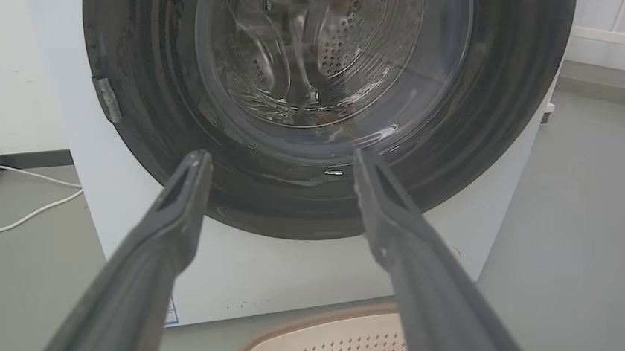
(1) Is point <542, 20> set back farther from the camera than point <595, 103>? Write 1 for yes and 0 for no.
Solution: 0
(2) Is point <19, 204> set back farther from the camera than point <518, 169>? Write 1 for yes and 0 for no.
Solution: 1
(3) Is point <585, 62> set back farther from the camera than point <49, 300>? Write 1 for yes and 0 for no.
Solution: 1
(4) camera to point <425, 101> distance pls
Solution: Maybe 46.3 centimetres.
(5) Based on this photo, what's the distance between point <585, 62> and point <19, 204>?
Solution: Roughly 208.0 centimetres.
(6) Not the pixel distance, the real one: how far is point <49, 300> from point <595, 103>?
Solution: Somewhere around 183.4 centimetres.
